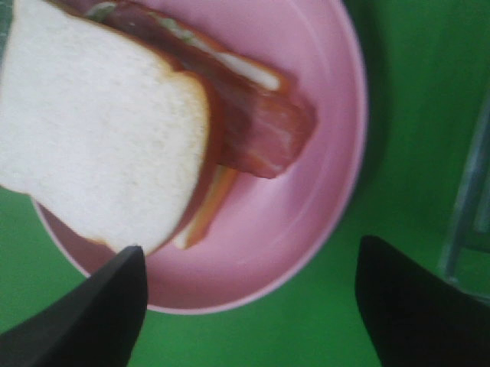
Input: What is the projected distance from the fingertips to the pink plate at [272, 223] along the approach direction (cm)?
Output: 8.4cm
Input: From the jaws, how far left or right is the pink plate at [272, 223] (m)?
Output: 0.017m to the right
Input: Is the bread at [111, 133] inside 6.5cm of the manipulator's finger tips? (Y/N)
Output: N
